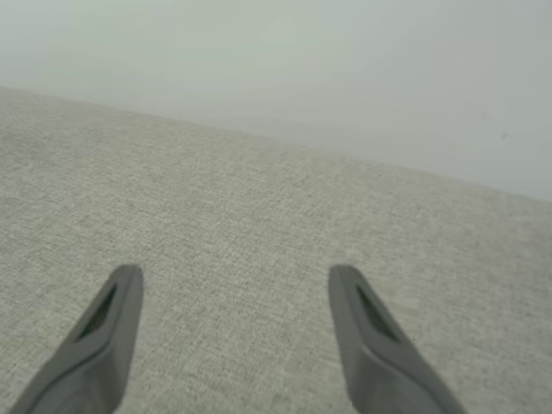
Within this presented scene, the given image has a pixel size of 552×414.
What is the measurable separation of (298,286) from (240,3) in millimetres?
368

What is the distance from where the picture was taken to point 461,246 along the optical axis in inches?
8.47

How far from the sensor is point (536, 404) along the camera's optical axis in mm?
144

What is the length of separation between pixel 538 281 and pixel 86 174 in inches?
8.89

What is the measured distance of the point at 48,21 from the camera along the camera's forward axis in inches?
22.52

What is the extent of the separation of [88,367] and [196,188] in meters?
0.178

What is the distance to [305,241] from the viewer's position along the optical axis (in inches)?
8.25

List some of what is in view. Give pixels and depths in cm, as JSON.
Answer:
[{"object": "pale wall", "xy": [345, 37], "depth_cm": 44.5}]

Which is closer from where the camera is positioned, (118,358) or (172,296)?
(118,358)

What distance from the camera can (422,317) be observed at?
6.79 inches

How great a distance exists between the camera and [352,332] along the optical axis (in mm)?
87

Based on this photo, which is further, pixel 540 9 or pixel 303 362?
pixel 540 9

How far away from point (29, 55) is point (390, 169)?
1.775 feet

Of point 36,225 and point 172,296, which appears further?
point 36,225

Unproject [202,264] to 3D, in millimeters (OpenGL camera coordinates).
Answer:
(-31, -24, -191)

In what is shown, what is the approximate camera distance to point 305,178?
27.1cm

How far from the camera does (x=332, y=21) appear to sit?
0.443 m

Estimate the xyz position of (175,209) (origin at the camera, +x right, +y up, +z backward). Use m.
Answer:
(-0.050, -0.001, -0.226)
